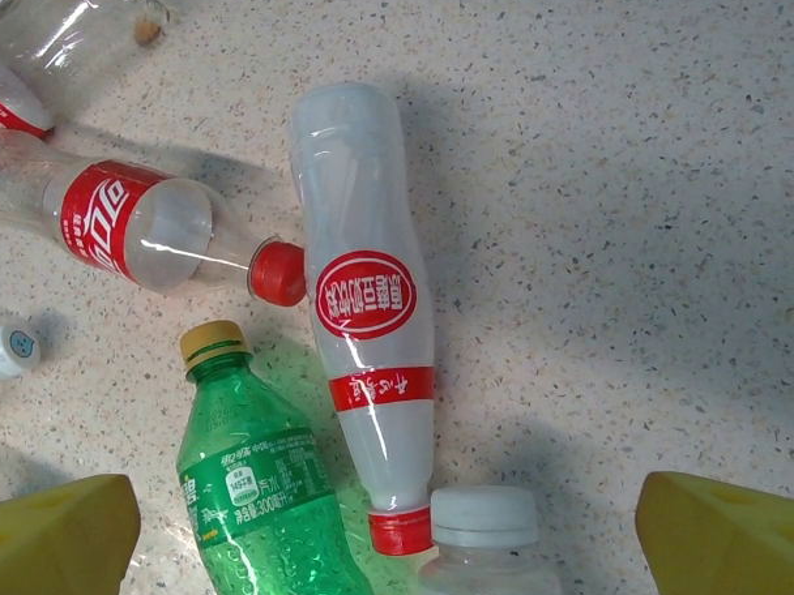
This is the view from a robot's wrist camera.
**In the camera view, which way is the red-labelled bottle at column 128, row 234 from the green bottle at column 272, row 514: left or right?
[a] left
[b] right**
a

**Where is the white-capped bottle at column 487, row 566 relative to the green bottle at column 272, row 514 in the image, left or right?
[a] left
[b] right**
b

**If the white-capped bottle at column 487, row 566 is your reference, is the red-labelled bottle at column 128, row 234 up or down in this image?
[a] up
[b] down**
a

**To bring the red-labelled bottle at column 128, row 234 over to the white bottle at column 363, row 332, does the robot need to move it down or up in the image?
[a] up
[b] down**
b

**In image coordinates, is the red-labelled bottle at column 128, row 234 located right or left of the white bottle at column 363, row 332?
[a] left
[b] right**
a

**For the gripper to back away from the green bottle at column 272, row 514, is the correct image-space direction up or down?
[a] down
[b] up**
b

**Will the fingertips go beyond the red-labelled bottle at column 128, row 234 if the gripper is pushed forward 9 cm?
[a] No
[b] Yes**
a

